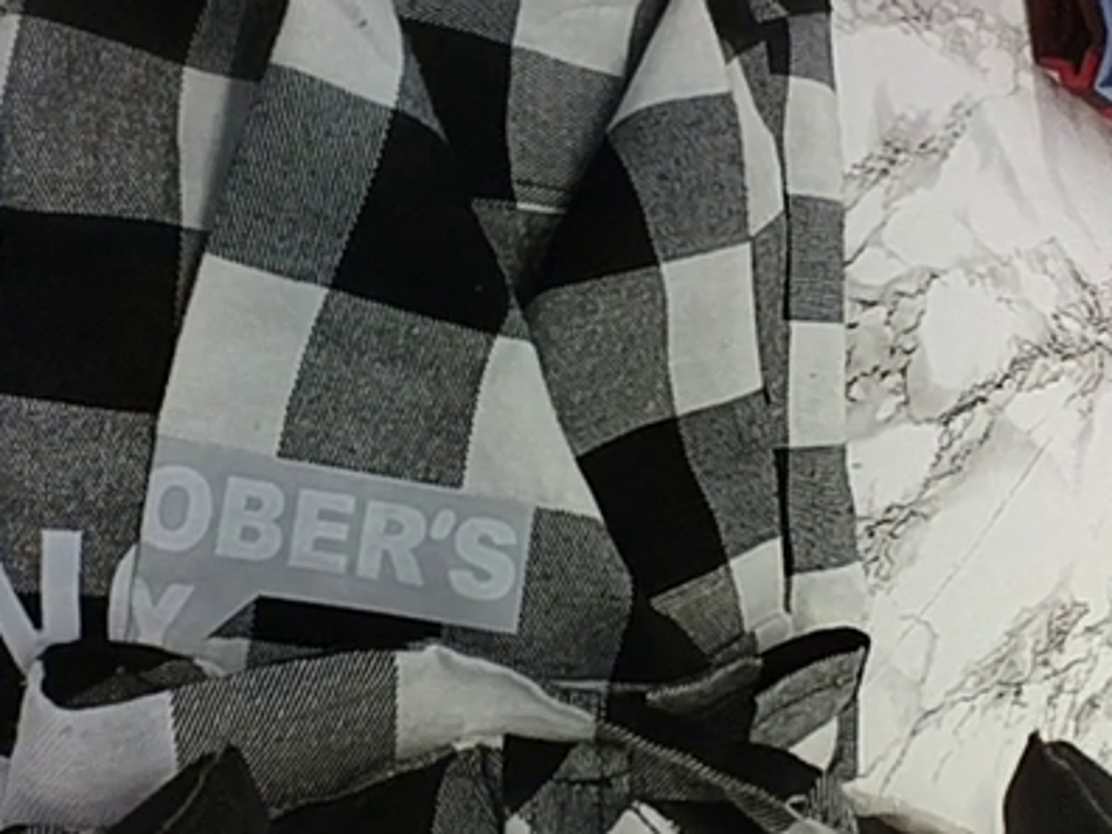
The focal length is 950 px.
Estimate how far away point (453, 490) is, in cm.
18.6
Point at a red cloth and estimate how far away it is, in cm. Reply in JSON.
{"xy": [1068, 35], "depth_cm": 38.7}
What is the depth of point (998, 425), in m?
0.343
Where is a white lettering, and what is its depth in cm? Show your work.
Position in the image: (481, 543)
Edges: (482, 518), (482, 599)
Size in the image = 599 - 518 = 81 px
True size ≈ 1.7 cm
Distance = focal length × true size / size in the image = 950 × 1.7 / 81 = 19.9 cm
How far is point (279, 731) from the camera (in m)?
0.141
